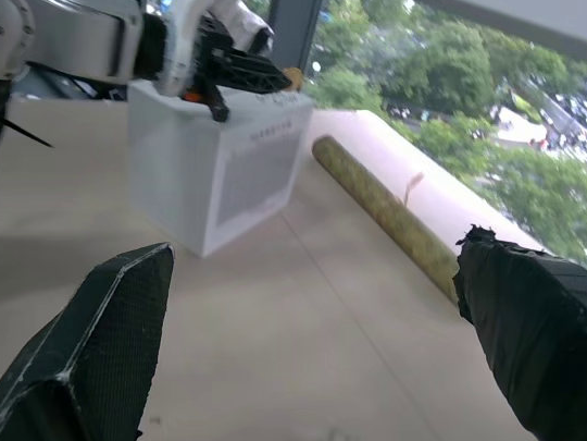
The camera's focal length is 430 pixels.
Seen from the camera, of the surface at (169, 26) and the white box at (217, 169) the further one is the white box at (217, 169).
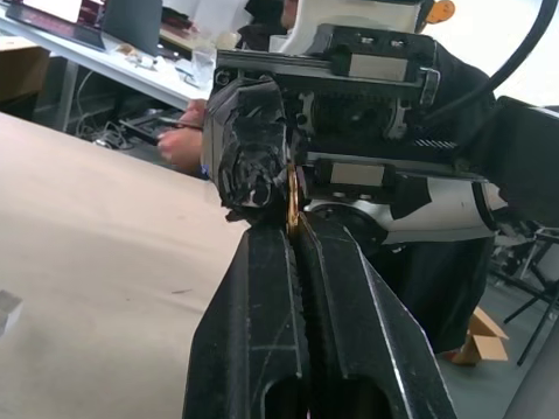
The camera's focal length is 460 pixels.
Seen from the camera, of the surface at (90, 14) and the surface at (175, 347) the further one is the surface at (90, 14).
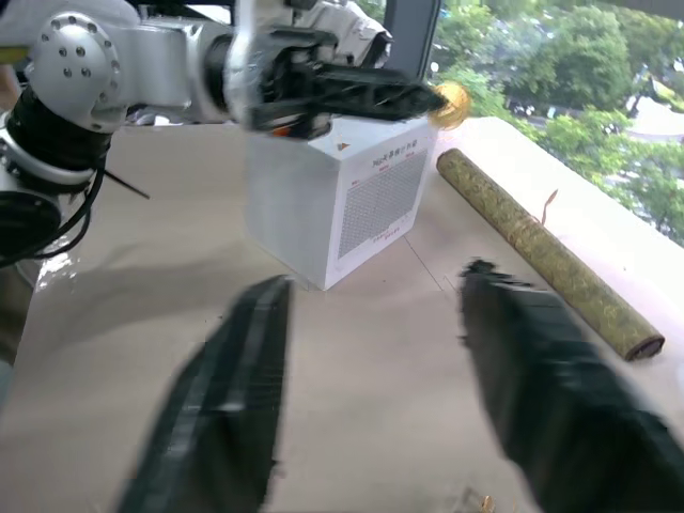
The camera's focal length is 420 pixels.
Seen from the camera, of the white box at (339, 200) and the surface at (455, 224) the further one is the surface at (455, 224).
